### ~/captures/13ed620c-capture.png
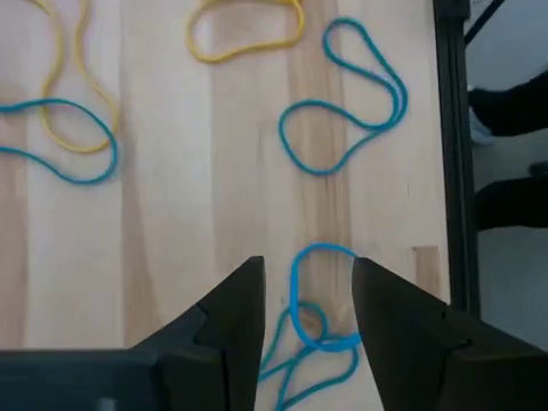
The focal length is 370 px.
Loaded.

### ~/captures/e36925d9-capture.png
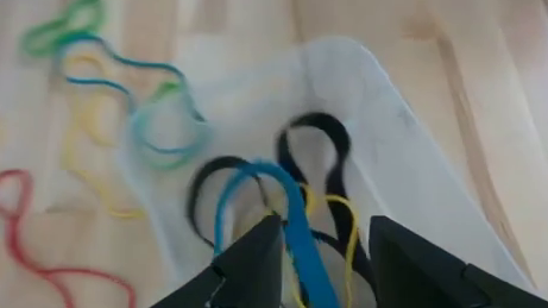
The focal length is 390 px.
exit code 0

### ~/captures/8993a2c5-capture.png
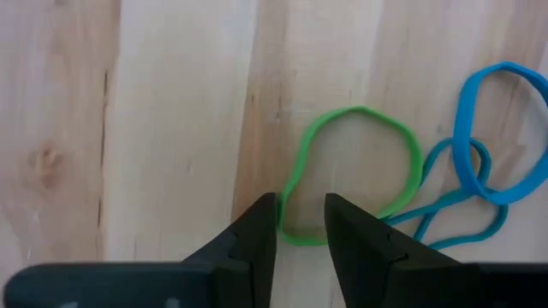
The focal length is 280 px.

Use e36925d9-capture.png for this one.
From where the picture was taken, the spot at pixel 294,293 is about 9 in away.
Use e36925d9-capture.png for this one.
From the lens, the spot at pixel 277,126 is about 11 in away.
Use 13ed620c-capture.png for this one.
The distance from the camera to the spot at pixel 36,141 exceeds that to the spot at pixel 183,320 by 4 in.
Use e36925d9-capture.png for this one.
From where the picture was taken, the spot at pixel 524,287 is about 9 in away.
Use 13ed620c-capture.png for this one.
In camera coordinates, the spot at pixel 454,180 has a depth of 9 in.
